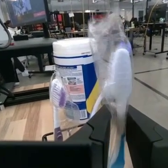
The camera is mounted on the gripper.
Q1. Tell me the gap between the fingertips and the plastic-wrapped toothbrush at (114, 70). Use inches.
A1. My estimate: 1.3 inches.

